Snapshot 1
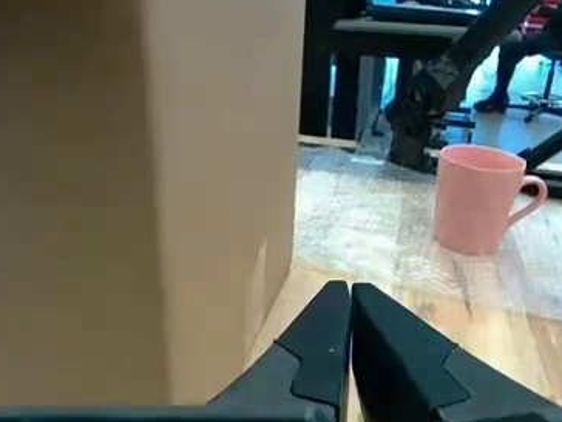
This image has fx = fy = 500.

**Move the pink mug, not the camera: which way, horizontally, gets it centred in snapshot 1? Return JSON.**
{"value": "left"}

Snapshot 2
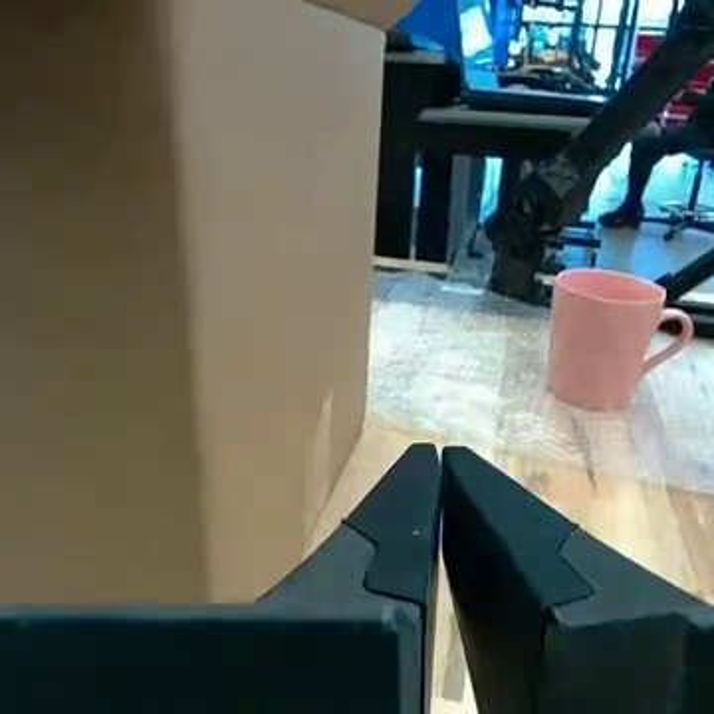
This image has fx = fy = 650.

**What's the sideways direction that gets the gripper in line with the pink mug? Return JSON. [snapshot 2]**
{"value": "right"}

